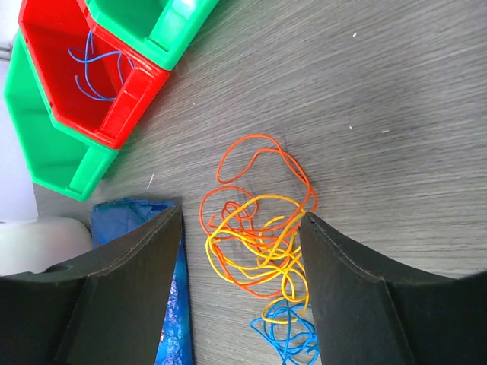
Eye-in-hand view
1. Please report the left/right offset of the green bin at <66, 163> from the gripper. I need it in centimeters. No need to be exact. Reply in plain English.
Around 24 centimeters left.
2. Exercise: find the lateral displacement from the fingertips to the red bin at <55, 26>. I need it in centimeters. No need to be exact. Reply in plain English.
22 centimeters left to line up with the red bin at <55, 26>.
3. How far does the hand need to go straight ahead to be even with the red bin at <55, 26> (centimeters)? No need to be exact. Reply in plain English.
Approx. 28 centimeters.
